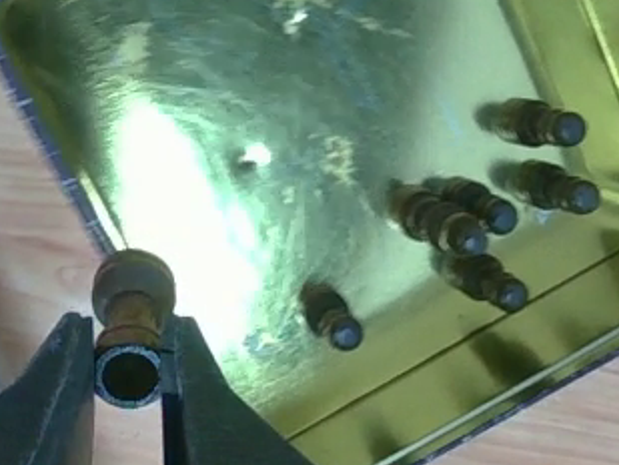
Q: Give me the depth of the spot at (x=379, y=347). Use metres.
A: 0.298 m
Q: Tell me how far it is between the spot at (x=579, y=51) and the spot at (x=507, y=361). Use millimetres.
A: 103 mm
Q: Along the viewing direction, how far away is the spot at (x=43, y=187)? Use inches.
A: 10.1 in
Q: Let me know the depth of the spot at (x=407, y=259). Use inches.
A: 11.6 in
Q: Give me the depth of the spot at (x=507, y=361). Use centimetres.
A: 28.7 cm
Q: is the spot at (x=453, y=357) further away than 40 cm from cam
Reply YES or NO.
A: NO
